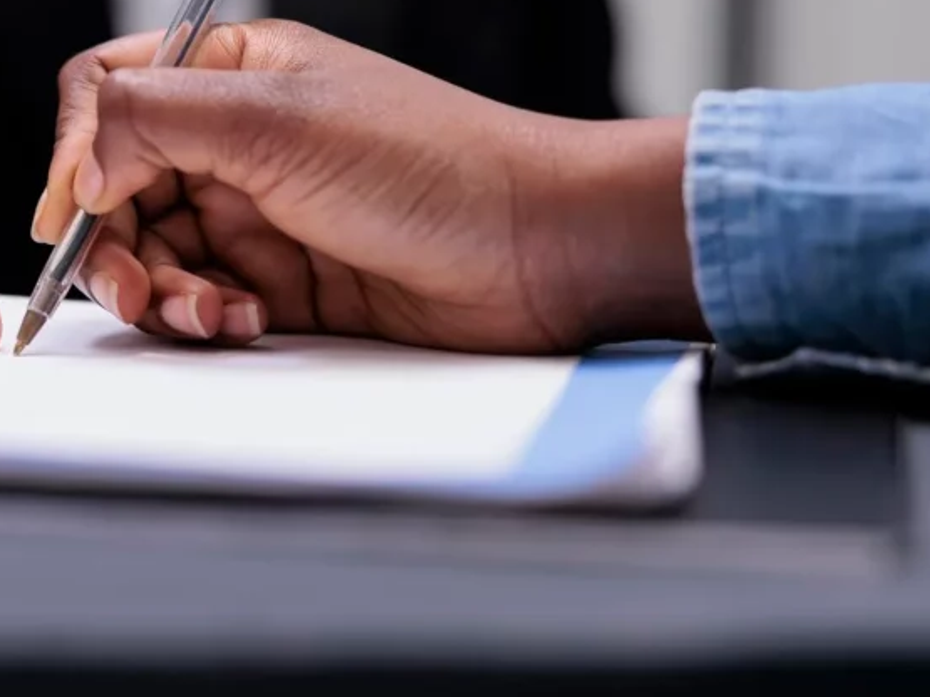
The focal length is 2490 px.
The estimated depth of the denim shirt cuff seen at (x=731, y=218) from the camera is 65.4 cm.
